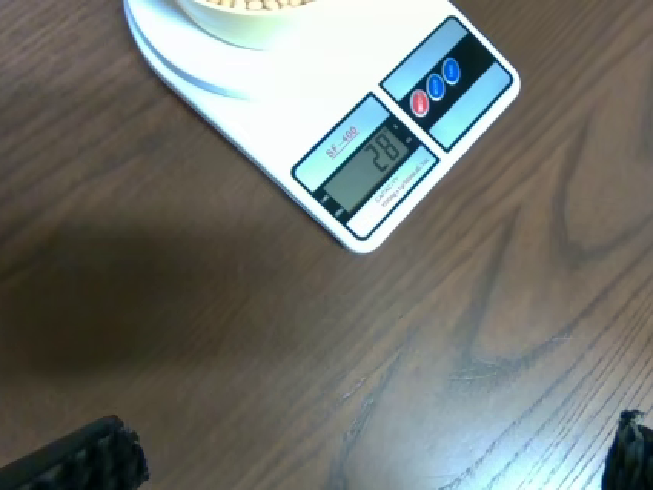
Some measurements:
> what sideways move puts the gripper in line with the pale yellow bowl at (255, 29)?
57 mm left, approximately.
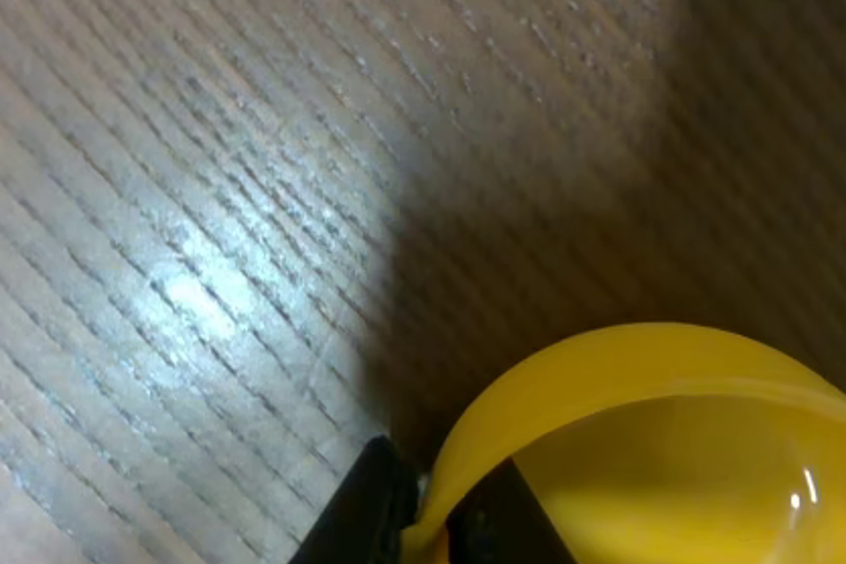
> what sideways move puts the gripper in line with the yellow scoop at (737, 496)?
47 mm right, approximately.
